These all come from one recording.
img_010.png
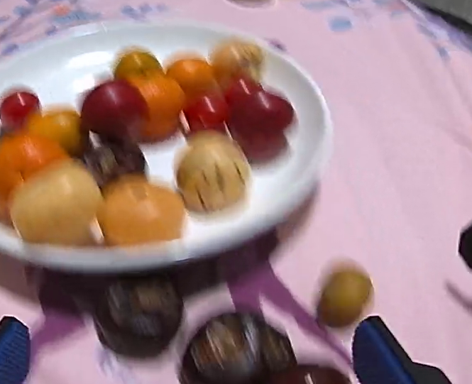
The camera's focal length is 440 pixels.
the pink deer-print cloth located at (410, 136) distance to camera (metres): 0.322
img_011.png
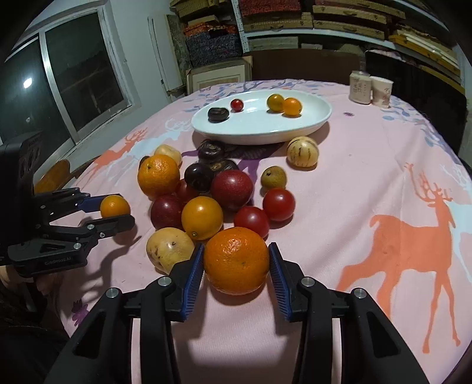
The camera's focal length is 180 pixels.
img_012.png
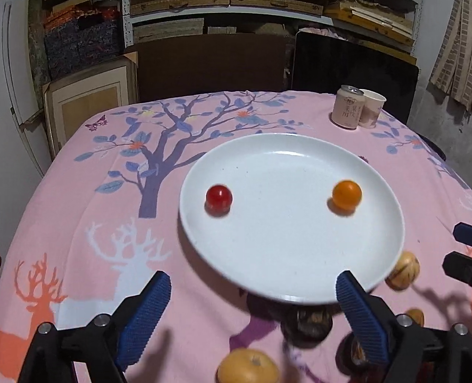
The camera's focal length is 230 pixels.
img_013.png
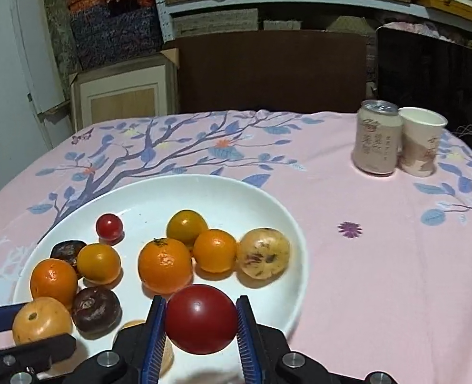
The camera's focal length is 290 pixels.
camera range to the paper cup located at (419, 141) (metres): 0.336
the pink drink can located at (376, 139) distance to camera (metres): 0.345
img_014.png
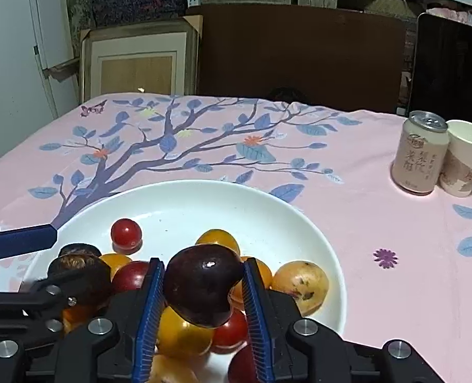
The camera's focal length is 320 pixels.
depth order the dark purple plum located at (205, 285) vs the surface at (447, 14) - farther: surface at (447, 14)
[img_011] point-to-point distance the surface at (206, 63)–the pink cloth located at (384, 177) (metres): 1.790
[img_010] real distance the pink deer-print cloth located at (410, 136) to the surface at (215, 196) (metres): 0.183
